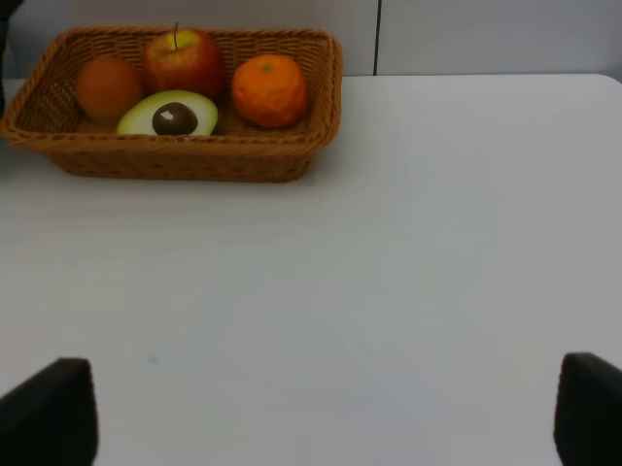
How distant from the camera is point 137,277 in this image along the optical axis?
0.487 m

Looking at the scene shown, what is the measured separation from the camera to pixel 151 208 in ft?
1.773

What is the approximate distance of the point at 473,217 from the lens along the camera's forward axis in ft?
1.758

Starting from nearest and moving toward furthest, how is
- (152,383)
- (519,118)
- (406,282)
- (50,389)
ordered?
1. (50,389)
2. (152,383)
3. (406,282)
4. (519,118)

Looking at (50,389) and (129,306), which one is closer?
(50,389)

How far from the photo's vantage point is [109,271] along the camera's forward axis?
491 millimetres

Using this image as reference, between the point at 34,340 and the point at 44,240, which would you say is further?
the point at 44,240

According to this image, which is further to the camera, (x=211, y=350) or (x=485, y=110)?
(x=485, y=110)

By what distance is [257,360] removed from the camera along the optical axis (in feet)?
1.431

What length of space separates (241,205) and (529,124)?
31.8cm

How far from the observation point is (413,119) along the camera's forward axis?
2.077ft

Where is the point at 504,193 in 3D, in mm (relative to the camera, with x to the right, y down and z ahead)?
(179, -38, 558)

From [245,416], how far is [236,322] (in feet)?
0.251

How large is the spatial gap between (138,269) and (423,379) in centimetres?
24.5

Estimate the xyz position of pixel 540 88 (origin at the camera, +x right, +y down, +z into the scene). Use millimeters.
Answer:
(256, -163, 672)

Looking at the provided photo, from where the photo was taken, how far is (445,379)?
42.8cm

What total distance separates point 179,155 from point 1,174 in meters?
0.185

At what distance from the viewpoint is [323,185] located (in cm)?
56.3

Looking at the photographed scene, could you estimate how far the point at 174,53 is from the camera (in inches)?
22.28

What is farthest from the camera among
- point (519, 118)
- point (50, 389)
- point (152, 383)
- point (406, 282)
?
point (519, 118)

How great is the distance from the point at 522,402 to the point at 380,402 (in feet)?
0.324

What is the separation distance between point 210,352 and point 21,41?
0.438 m

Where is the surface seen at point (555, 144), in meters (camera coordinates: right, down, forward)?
(0.246, -0.091, 0.607)
